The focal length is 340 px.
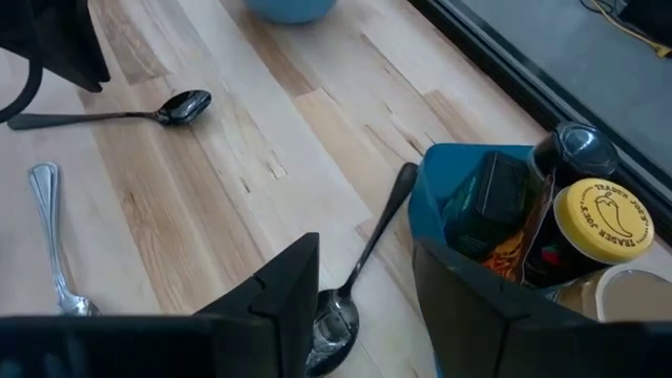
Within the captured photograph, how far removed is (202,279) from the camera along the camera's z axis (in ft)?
0.825

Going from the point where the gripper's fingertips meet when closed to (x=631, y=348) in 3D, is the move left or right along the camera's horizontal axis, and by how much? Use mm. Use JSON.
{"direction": "right", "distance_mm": 21}

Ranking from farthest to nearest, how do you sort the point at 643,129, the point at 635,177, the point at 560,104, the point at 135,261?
the point at 643,129 > the point at 560,104 > the point at 635,177 > the point at 135,261

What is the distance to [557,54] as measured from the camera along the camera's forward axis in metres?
1.937

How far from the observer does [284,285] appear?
0.070 m

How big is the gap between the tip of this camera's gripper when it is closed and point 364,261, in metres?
0.166

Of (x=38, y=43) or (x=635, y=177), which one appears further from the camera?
(x=635, y=177)

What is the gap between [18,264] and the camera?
0.242 metres

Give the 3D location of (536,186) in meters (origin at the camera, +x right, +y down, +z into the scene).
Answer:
(0.131, -0.003, 0.223)

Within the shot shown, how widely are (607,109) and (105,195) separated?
219.7 centimetres

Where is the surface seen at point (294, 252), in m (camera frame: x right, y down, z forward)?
(-0.011, 0.016, 0.088)

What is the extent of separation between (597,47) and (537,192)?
2.437m

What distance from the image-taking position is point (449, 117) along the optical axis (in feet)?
1.192

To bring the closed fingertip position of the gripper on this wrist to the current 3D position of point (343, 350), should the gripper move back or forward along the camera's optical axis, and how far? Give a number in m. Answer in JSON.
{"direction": "forward", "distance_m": 0.112}

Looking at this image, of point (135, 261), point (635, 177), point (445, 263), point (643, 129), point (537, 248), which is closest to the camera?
point (445, 263)

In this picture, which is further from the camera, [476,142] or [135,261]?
[476,142]

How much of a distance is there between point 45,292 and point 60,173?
0.099 m

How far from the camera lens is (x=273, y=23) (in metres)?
0.404

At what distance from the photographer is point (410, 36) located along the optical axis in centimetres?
42.2

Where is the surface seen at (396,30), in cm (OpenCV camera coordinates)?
(7.5, -20.0, 42.4)

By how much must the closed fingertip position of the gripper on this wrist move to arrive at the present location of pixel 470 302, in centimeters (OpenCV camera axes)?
(1.7, 0.4, -4.0)

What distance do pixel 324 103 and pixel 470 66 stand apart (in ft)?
0.626

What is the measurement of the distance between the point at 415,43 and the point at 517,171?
251mm

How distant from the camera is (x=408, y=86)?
379 mm

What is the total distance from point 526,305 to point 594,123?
81.57 inches

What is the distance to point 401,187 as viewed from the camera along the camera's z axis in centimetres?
31.0

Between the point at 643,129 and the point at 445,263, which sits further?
the point at 643,129
